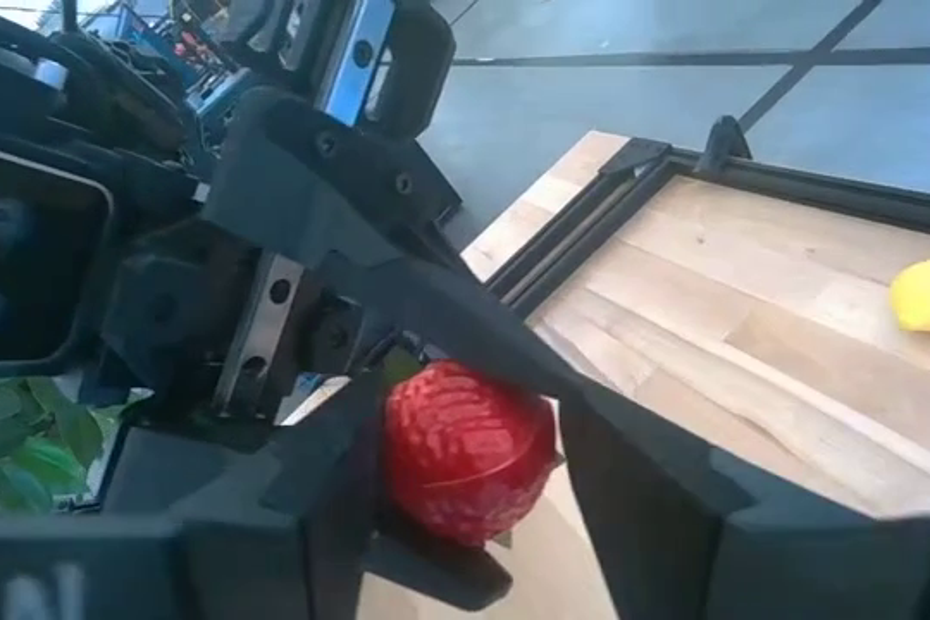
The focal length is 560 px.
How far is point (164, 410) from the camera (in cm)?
13.4
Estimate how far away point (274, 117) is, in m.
0.115
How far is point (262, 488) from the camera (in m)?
0.062
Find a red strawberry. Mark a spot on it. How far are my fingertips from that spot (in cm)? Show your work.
Where the fingertips would meet: pixel (484, 404), depth: about 10.9 cm
Red strawberry: pixel (471, 438), depth: about 8.8 cm
Ahead = object depth - fingertip depth = 8.8 - 10.9 = -2.1 cm
Right of the fingertips: about -0.4 cm
Down from the fingertips: about 0.2 cm
Total distance = sqrt(ahead^2 + right^2 + down^2) = sqrt((-2.1)^2 + (-0.4)^2 + 0.2^2) = 2.1 cm
